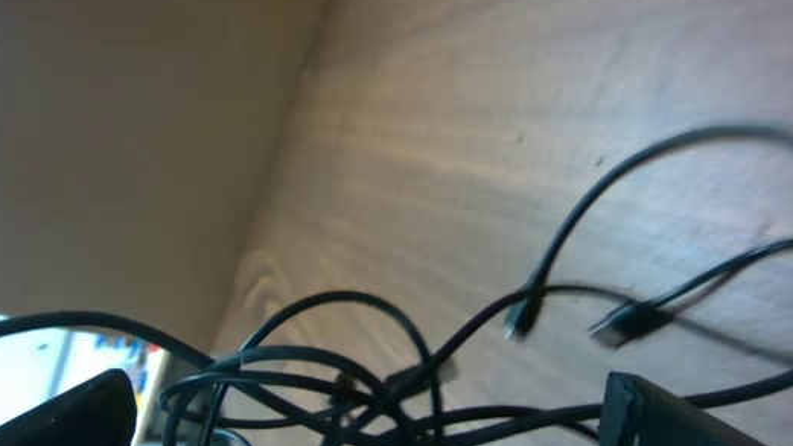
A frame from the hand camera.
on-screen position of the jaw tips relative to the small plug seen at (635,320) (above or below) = Below.
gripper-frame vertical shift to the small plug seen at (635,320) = Down 6.5 centimeters.
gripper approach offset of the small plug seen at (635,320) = 11.2 centimeters.
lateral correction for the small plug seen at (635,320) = Right.
